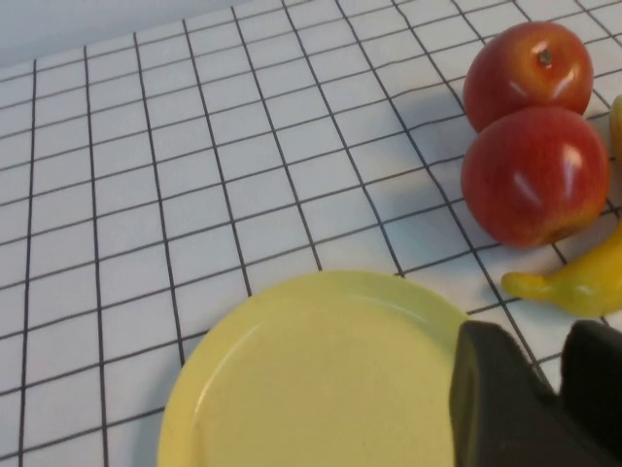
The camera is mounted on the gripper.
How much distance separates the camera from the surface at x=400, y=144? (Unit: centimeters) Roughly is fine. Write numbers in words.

Forty-five centimetres

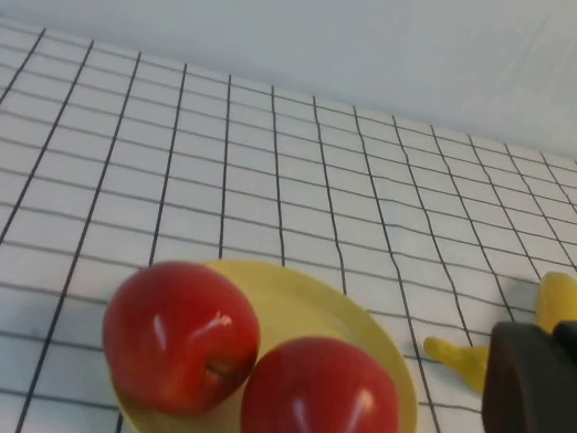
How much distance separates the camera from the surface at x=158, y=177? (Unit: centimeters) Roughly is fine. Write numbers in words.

Fifty-six centimetres

